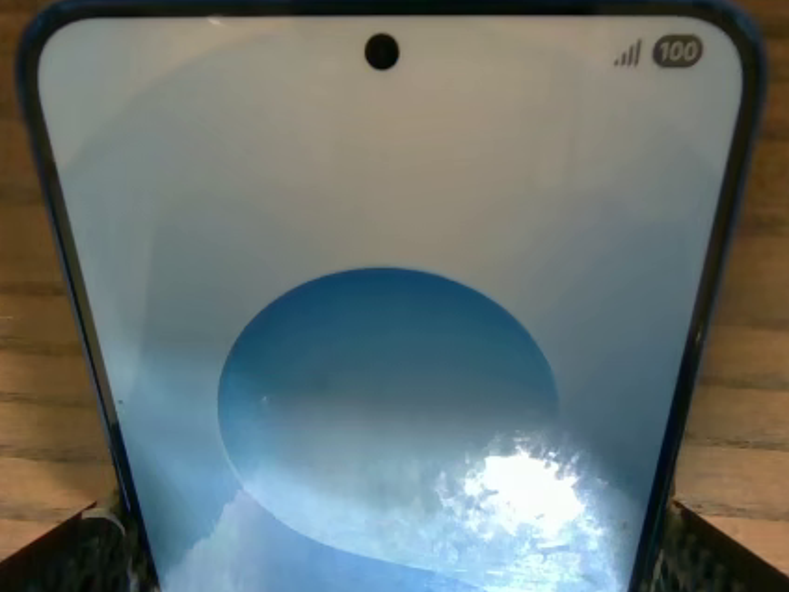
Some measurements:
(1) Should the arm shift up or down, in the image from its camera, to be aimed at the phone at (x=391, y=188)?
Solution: The gripper should go up.
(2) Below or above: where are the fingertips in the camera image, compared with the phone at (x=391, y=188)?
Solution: The fingertips appear below the phone at (x=391, y=188) in the camera image.
